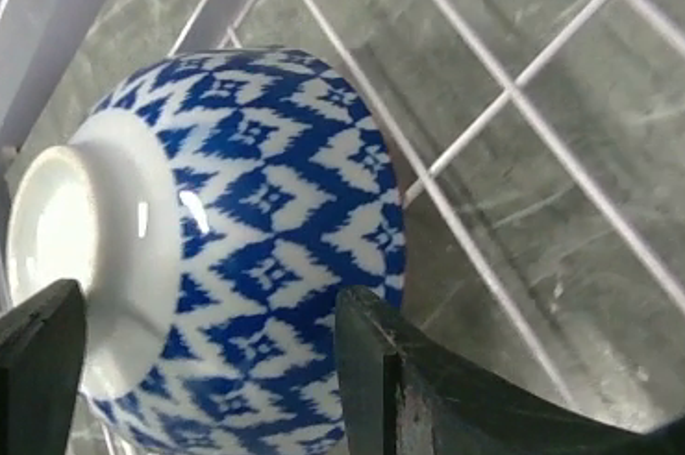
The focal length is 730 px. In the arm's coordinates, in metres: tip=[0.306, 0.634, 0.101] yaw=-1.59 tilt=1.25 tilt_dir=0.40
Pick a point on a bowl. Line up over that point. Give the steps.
Bowl: pixel (261, 230)
Where the gripper would land: (222, 287)
Gap right in the picture: about 0.006 m
Gap up in the picture: about 0.012 m
Picture right, in the arm's axes = (cos(yaw), sin(yaw)) = (cos(-1.59), sin(-1.59)) = (-0.019, -1.000)
Picture up, in the arm's axes = (-sin(yaw), cos(yaw)) = (1.000, -0.019)
Move = gap right * picture right + gap up * picture up = 0.006 * (-0.019, -1.000) + 0.012 * (1.000, -0.019) = (0.012, -0.006) m
Goal = tip + move = (0.306, 0.634) + (0.012, -0.006) = (0.318, 0.628) m
Distance to move = sqrt(0.012^2 + (-0.006)^2) = 0.013 m
Lined up to begin with (within 0.02 m)? 0.013 < 0.02, so yes
